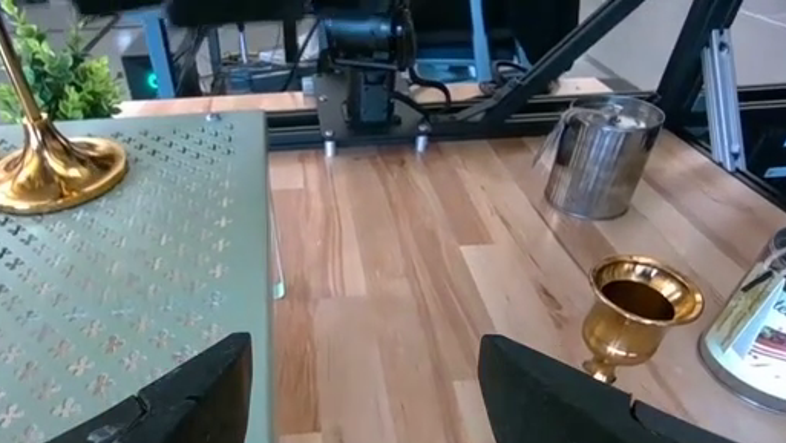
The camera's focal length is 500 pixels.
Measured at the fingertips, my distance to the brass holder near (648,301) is 11.6cm.
